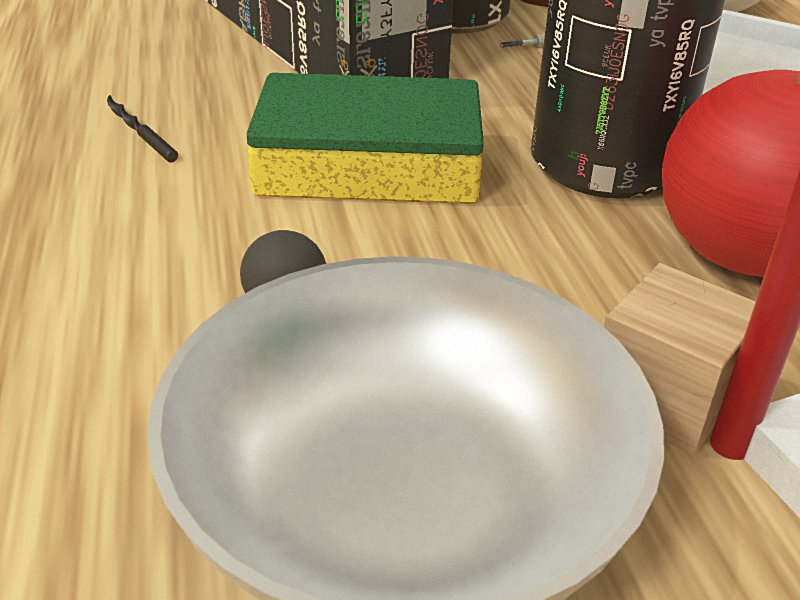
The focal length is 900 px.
**How much deeper does the sponge @ (366, 138) sit in the image than the bowl @ (405, 436)? In cm, please. Digits only.**
8.9

**What is the distance between the camera and the bolt @ (534, 41)? In cm, please. Digits only.**
47.7

**Which has the larger depth value, point (678, 463) or point (617, 93)?**
point (617, 93)

**How far back from the lens is point (656, 214)? In cm, please. Digits only.**
34.9

**I'd like to know the distance between the bowl @ (405, 436) and the sponge @ (366, 138). In cm, please. Digits only.**
13.3

**Could you estimate how far point (778, 377) is from the camera? In cm, please. Digits only.**
23.1

**Estimate how far from the lens point (427, 265) is. In cm, please. Digits only.**
26.2

**If you measured straight from point (778, 377) to the bolt @ (534, 41) with a ruler, what would you get? In cm, please. Digits only.**
29.4

